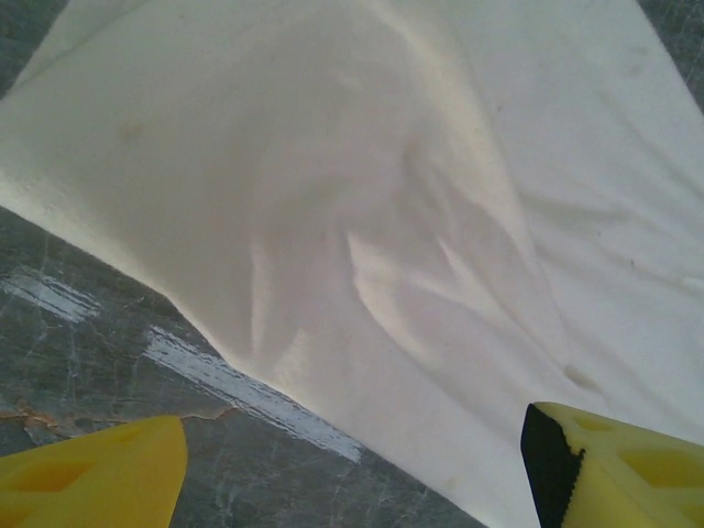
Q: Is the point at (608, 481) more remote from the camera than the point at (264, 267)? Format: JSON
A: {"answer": false}
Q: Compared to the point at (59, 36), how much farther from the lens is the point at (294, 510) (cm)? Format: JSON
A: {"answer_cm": 6.8}
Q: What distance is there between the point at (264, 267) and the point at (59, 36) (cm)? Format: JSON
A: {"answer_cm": 8.3}
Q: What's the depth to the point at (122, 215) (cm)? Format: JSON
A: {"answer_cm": 12.8}
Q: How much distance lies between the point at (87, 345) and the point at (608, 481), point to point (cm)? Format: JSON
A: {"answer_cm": 14.2}
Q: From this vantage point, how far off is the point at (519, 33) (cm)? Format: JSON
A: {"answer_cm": 14.4}
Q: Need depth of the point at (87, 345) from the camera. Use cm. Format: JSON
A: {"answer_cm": 13.7}
